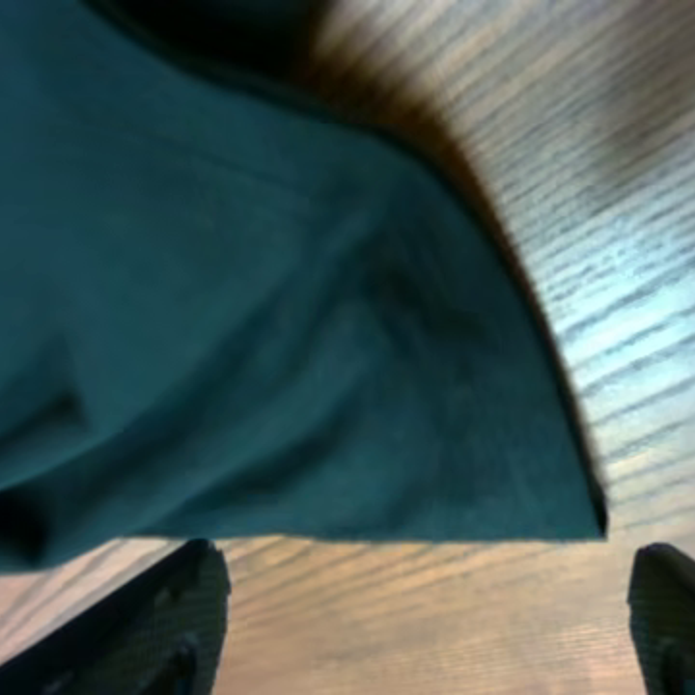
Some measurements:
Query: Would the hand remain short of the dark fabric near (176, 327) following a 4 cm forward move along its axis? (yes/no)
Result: yes
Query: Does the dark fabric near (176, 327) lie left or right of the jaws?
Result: I'm going with left.
